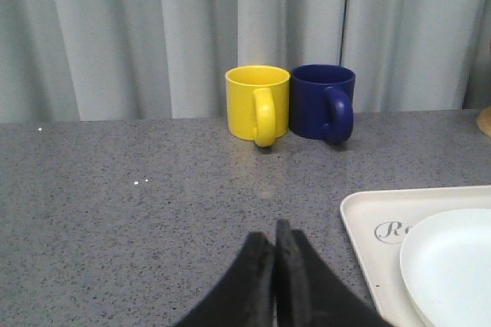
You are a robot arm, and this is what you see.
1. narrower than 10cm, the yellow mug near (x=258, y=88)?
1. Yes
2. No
1
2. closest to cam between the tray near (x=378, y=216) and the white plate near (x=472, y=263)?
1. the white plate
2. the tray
1
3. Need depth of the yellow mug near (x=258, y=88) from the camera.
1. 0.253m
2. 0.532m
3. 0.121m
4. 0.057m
2
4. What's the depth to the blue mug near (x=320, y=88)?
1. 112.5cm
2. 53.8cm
2
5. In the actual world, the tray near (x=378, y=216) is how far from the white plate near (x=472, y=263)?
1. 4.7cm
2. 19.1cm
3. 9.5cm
3
